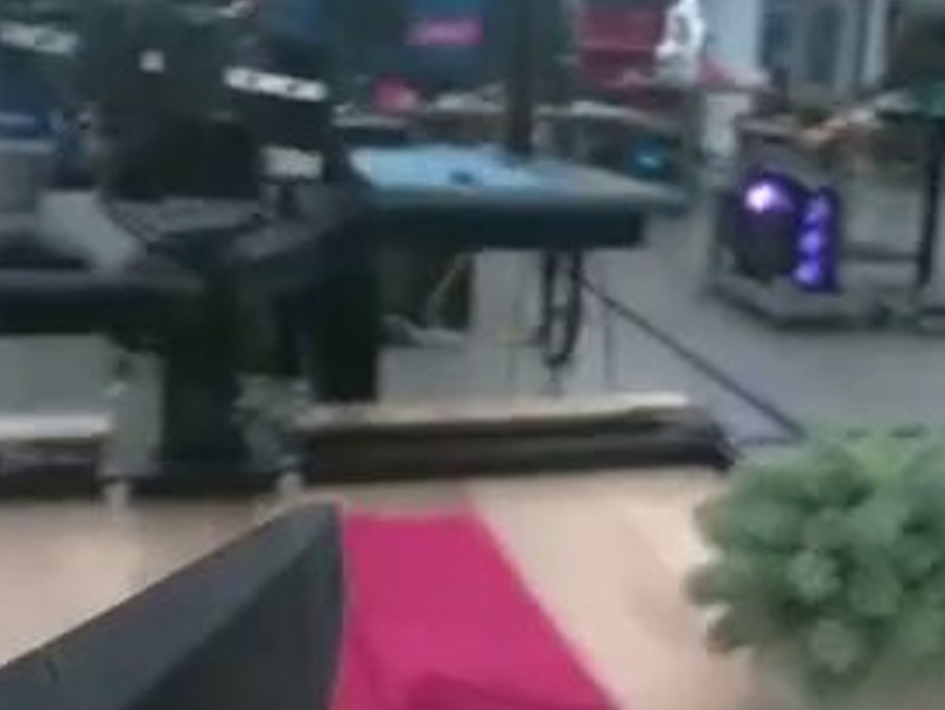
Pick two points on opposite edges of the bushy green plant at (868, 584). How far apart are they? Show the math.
Physical size ≈ 10.1 cm
Edge pixels: (860, 437), (874, 678)
Apparent size = √((874 - 860)² + (678 - 437)²) = 241 px
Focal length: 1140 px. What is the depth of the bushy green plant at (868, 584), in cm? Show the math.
Distance from the camera = focal length × physical size / apparent size = 1140 × 10.1 / 241 = 47.8 cm
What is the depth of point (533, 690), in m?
0.515
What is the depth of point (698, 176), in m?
4.891
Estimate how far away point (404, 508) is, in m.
0.755
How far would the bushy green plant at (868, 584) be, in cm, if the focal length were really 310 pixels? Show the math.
Distance from the camera = focal length × physical size / apparent size = 310 × 10.1 / 241 = 13.0 cm
